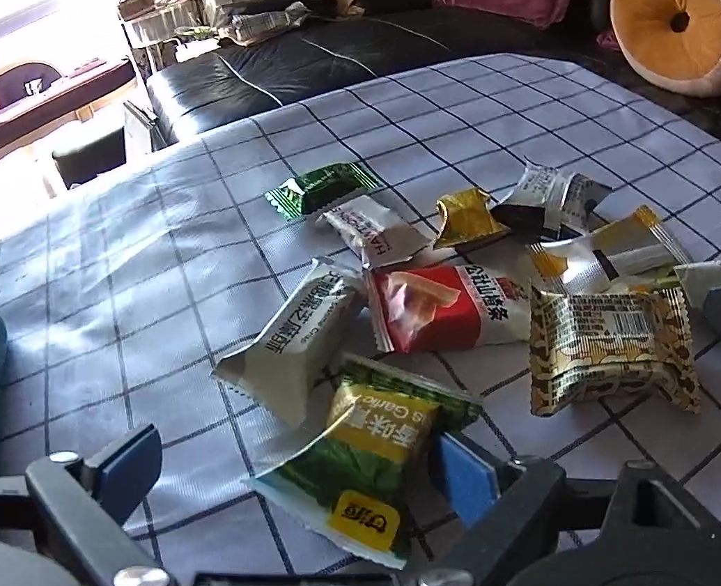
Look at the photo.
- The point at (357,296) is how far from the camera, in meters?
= 0.187
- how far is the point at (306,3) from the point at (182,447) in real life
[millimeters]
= 1862
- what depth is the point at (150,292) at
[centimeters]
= 23.0
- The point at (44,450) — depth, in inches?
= 6.6
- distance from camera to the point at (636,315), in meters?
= 0.161
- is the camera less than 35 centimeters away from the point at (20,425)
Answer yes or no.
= Yes.
